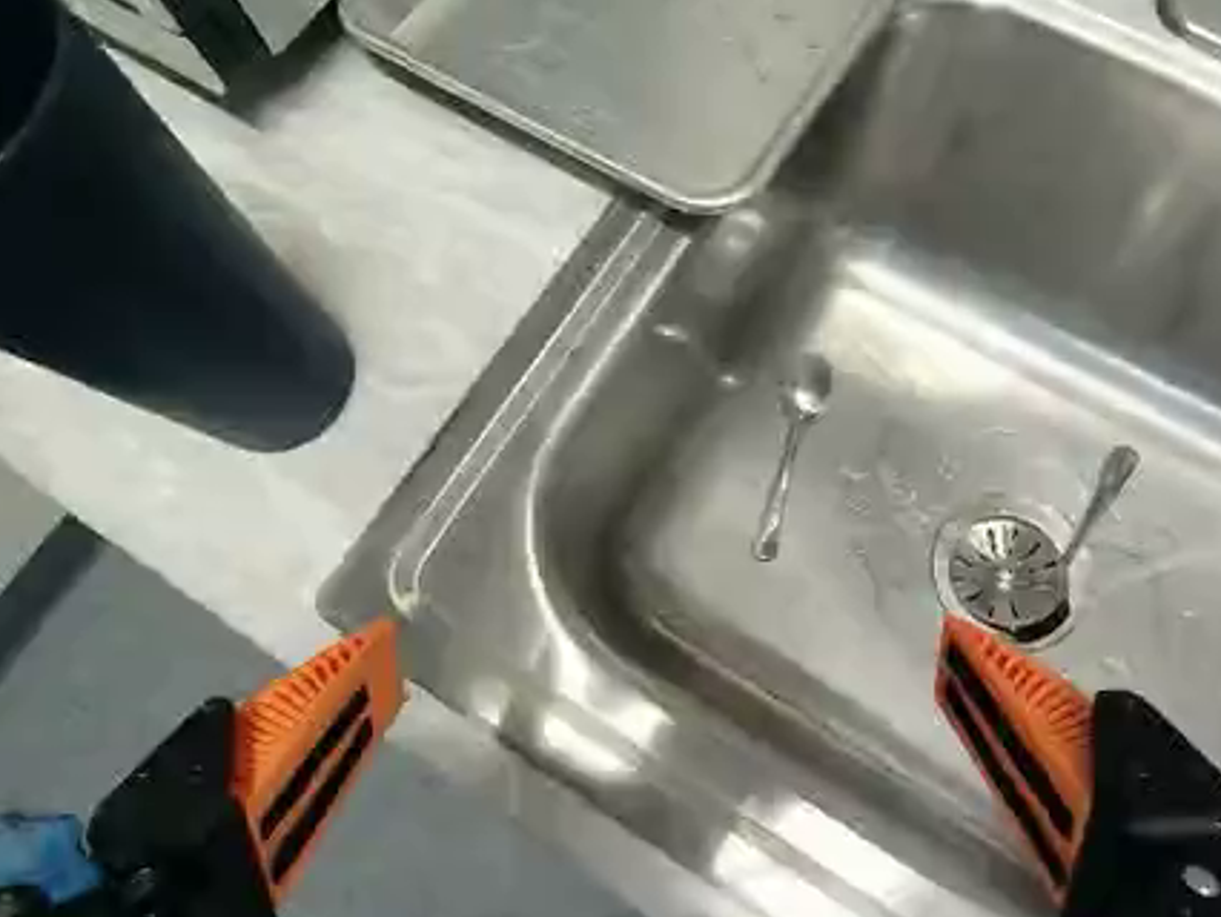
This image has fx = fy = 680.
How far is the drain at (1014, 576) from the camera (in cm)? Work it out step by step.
Physical span ≈ 8.0 cm
Edge pixels: (953, 594), (1058, 564)
Apparent span = sqrt((1058 - 953)^2 + (594 - 564)^2) = 109 px
Depth = focal length * physical span / apparent span = 680 * 8.0 / 109 = 49.9 cm
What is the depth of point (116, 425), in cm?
30.7
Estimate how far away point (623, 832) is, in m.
0.260
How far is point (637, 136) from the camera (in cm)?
33.4
